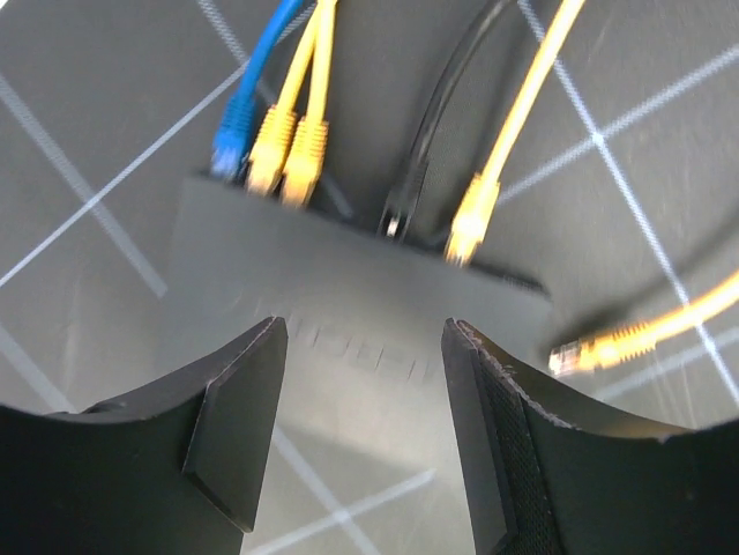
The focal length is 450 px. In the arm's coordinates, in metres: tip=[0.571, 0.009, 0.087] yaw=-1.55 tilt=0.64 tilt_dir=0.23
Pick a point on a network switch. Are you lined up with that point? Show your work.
Network switch: at (335, 272)
Going straight down, the gripper lands at: (379, 296)
Offset right in the picture ≈ -0.018 m
Offset up in the picture ≈ 0.009 m
Picture right, in the arm's axes = (cos(yaw), sin(yaw)) = (cos(-1.55), sin(-1.55)) = (0.021, -1.000)
Picture up, in the arm's axes = (-sin(yaw), cos(yaw)) = (1.000, 0.021)
Move = offset right · picture right + offset up · picture up = -0.018 · (0.021, -1.000) + 0.009 · (1.000, 0.021) = (0.009, 0.018) m
New position = tip + move = (0.571, 0.009) + (0.009, 0.018) = (0.580, 0.027) m
Distance to move = √(0.009² + 0.018²) = 0.02012 m
Lined up (within 0.02 m)? 0.02012 ≥ 0.02, so no
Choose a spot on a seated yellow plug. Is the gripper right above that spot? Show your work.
Seated yellow plug: at (468, 226)
Going straight down, the gripper lands at: (379, 296)
Offset right in the picture ≈ 0.035 m
Offset up in the picture ≈ 0.029 m
Picture right, in the arm's axes = (cos(yaw), sin(yaw)) = (cos(-1.55), sin(-1.55)) = (0.021, -1.000)
Picture up, in the arm's axes = (-sin(yaw), cos(yaw)) = (1.000, 0.021)
Move = offset right · picture right + offset up · picture up = 0.035 · (0.021, -1.000) + 0.029 · (1.000, 0.021) = (0.030, -0.034) m
New position = tip + move = (0.571, 0.009) + (0.030, -0.034) = (0.601, -0.025) m
Distance to move = √(0.030² + (-0.034)²) = 0.045 m
Lined up (within 0.02 m)? 0.045 ≥ 0.02, so no
